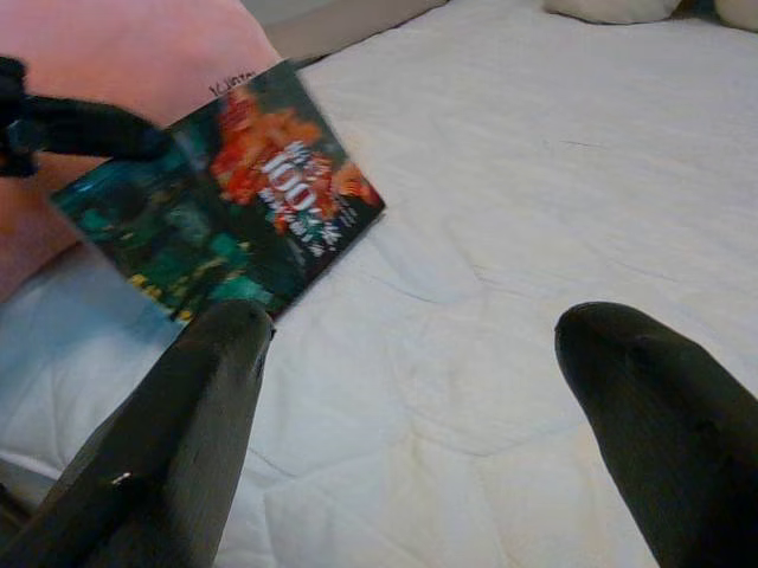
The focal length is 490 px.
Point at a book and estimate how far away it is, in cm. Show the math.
Location: (256, 200)
Edge pixels: (169, 128), (288, 306)
Span in pixels = √((288 - 169)² + (306 - 128)²) = 214 px
Physical span ≈ 14.2 cm
Distance from the camera = focal length · physical span / span in pixels = 490 · 14.2 / 214 = 32.5 cm
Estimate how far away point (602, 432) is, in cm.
8.9
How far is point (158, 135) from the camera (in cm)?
30.2
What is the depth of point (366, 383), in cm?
29.9
